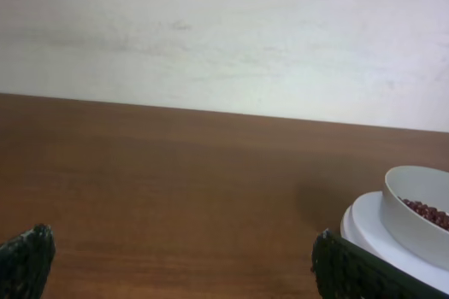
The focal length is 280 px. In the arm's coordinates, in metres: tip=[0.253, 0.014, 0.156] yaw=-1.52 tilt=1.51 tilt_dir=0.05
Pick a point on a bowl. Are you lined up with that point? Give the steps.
Bowl: pixel (419, 187)
Going straight down, the gripper lands: below the image
Error right in the image ≈ 0.269 m
Error up in the image ≈ 0.183 m
Image right, in the arm's axes = (cos(yaw), sin(yaw)) = (cos(-1.52), sin(-1.52)) = (0.051, -0.999)
Image up, in the arm's axes = (-sin(yaw), cos(yaw)) = (0.999, 0.051)
Move = error right * image right + error up * image up = 0.269 * (0.051, -0.999) + 0.183 * (0.999, 0.051) = (0.197, -0.259) m
Target = tip + move = (0.253, 0.014) + (0.197, -0.259) = (0.450, -0.245) m
Distance to move = sqrt(0.197^2 + (-0.259)^2) = 0.325 m
Lined up (within 0.02 m)? 0.325 >= 0.02, so no
